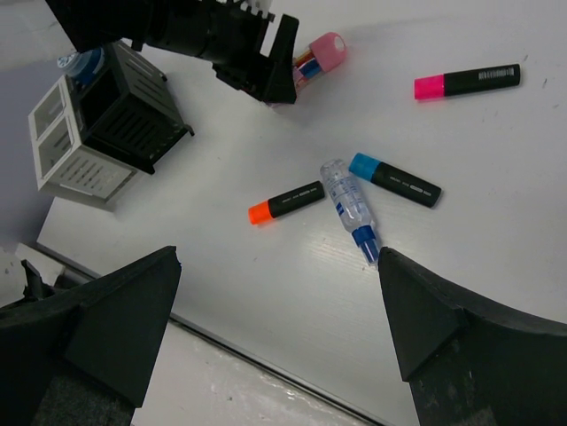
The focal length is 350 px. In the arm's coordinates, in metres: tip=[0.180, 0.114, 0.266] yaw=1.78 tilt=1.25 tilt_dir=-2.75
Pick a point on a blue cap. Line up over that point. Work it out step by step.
Blue cap: at (363, 166)
Spot straight below the gripper: (404, 299)
Error right in the picture ≈ -0.027 m
Error up in the picture ≈ 0.149 m
Picture right, in the arm's axes = (cos(yaw), sin(yaw)) = (cos(1.78), sin(1.78)) = (-0.208, 0.978)
Picture up, in the arm's axes = (-sin(yaw), cos(yaw)) = (-0.978, -0.208)
Move = error right * picture right + error up * picture up = -0.027 * (-0.208, 0.978) + 0.149 * (-0.978, -0.208) = (-0.140, -0.057) m
New position = tip + move = (0.180, 0.114) + (-0.140, -0.057) = (0.040, 0.057) m
Length of the move = sqrt((-0.140)^2 + (-0.057)^2) = 0.151 m
Lined up before moving (within 0.02 m)? 0.151 >= 0.02, so no
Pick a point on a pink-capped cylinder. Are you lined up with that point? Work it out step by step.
Pink-capped cylinder: at (325, 53)
Spot straight below the gripper: (404, 299)
Error right in the picture ≈ -0.062 m
Error up in the picture ≈ 0.315 m
Picture right, in the arm's axes = (cos(yaw), sin(yaw)) = (cos(1.78), sin(1.78)) = (-0.208, 0.978)
Picture up, in the arm's axes = (-sin(yaw), cos(yaw)) = (-0.978, -0.208)
Move = error right * picture right + error up * picture up = -0.062 * (-0.208, 0.978) + 0.315 * (-0.978, -0.208) = (-0.295, -0.126) m
New position = tip + move = (0.180, 0.114) + (-0.295, -0.126) = (-0.115, -0.012) m
Length of the move = sqrt((-0.295)^2 + (-0.126)^2) = 0.321 m
Lined up (within 0.02 m)? 0.321 >= 0.02, so no
